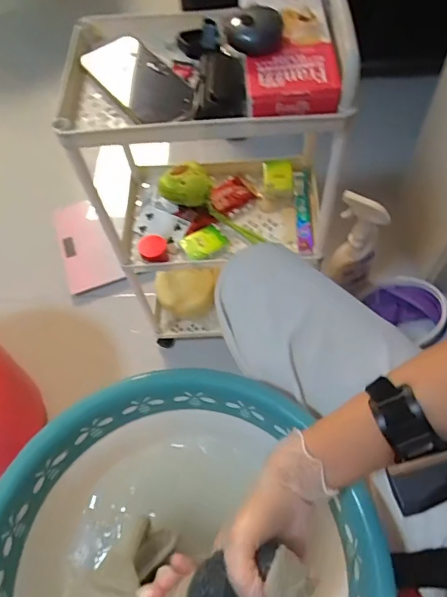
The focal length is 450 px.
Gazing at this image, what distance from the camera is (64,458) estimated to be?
0.475 m

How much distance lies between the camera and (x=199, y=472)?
531 mm

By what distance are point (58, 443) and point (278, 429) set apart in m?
0.228

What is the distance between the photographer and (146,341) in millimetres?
933

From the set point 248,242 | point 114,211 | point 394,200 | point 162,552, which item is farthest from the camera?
point 394,200

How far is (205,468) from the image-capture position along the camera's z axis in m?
0.533

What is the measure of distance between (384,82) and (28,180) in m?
1.183

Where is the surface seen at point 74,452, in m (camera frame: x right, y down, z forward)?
(-0.158, 0.163, 0.481)

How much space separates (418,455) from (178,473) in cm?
28.8

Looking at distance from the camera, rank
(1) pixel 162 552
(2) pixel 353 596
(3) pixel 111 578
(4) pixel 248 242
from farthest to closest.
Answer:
(4) pixel 248 242
(1) pixel 162 552
(2) pixel 353 596
(3) pixel 111 578

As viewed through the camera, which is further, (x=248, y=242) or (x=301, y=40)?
(x=248, y=242)

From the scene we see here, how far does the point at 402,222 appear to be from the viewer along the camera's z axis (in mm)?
1169

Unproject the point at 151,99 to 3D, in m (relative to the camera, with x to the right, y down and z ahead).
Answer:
(-0.080, -0.223, 0.503)

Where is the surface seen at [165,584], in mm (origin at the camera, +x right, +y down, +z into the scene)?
(-42, 207, 330)

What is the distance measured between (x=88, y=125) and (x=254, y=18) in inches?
8.02

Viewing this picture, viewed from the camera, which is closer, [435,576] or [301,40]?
[435,576]

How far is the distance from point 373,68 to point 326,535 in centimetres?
118.8

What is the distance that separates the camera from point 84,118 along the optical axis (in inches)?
19.48

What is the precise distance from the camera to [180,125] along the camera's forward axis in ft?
1.466

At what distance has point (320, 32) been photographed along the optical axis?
47.4 cm

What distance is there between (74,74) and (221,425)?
0.440 metres

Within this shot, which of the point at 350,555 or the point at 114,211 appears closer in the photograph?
the point at 350,555

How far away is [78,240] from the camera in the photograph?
3.300 feet
